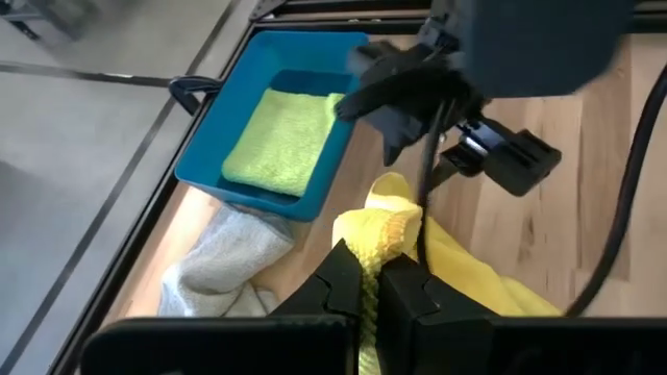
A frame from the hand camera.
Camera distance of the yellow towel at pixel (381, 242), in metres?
Approx. 0.085 metres
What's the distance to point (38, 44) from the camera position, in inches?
Approx. 116.2 inches
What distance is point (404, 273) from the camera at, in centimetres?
Approx. 7.6 centimetres
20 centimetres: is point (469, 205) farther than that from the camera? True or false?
True
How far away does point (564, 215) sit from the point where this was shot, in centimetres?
Approx. 32.7 centimetres
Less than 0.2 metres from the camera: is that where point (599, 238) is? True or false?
False
